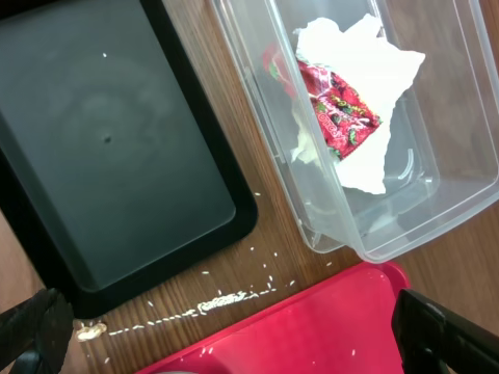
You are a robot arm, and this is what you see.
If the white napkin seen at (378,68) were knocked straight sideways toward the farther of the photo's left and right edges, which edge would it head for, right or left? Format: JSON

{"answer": "left"}

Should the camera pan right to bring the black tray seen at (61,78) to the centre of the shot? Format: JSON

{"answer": "no"}

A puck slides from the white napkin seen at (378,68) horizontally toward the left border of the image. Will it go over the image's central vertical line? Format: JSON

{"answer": "yes"}

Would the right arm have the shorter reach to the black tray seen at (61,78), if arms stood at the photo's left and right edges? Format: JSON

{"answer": "no"}

